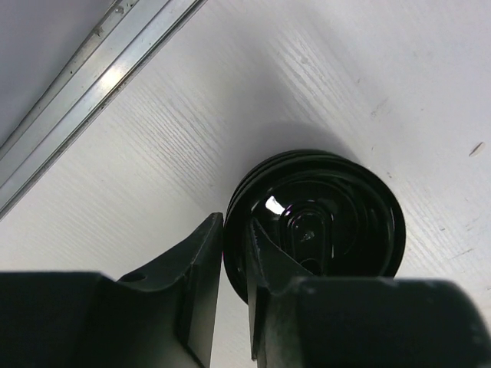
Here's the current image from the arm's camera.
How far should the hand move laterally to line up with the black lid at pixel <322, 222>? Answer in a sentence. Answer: The horizontal offset in the image from the tool tip to the black lid at pixel <322, 222> is 0.044 m to the right.
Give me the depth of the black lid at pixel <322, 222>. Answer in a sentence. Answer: The estimated depth of the black lid at pixel <322, 222> from the camera is 0.150 m.
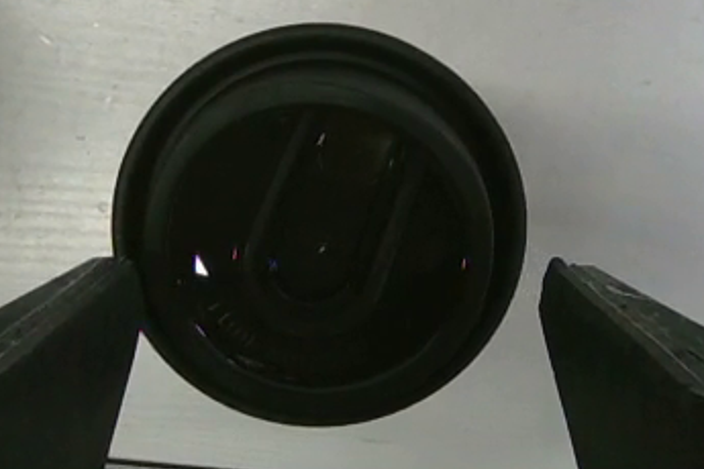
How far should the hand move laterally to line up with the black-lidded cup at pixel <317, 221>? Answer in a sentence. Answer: The horizontal offset in the image from the tool tip to the black-lidded cup at pixel <317, 221> is 0.002 m to the left.
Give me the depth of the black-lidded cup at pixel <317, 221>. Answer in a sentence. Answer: The estimated depth of the black-lidded cup at pixel <317, 221> from the camera is 0.158 m.
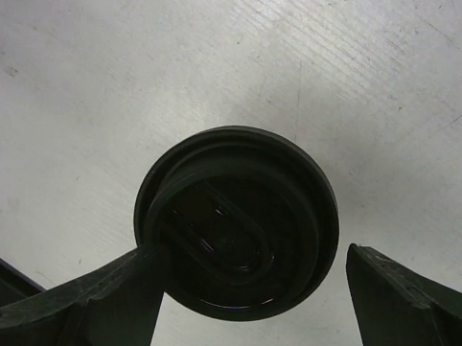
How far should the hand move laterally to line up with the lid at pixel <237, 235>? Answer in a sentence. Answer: The horizontal offset in the image from the tool tip to the lid at pixel <237, 235> is 0.005 m to the left.
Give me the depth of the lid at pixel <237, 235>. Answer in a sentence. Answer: The estimated depth of the lid at pixel <237, 235> from the camera is 0.150 m.
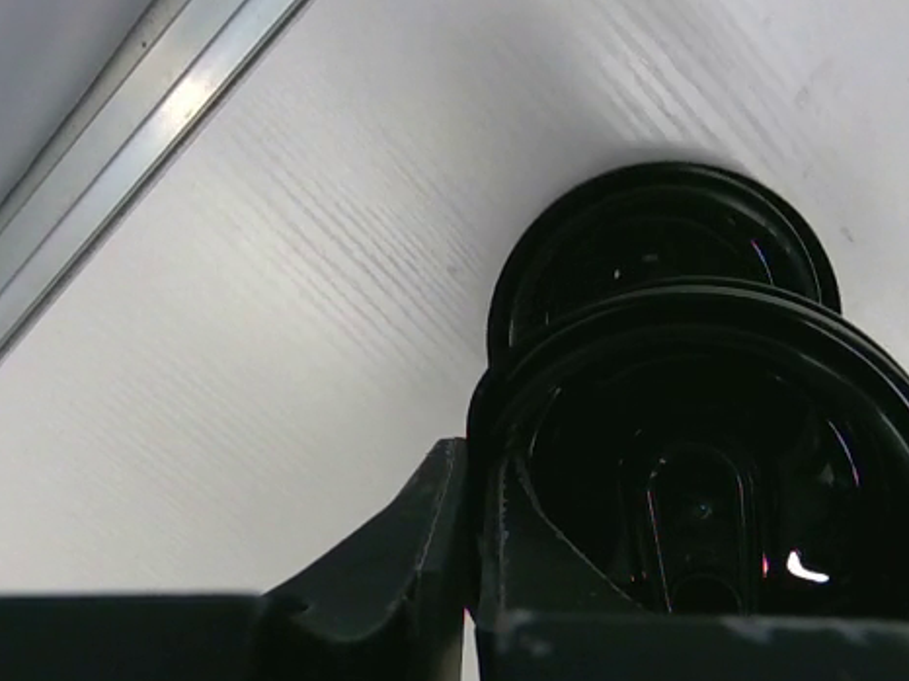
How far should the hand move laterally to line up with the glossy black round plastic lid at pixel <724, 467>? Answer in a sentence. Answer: The horizontal offset in the image from the tool tip to the glossy black round plastic lid at pixel <724, 467> is 0.047 m to the right.
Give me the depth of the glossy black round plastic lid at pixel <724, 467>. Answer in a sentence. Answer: The estimated depth of the glossy black round plastic lid at pixel <724, 467> from the camera is 0.148 m.
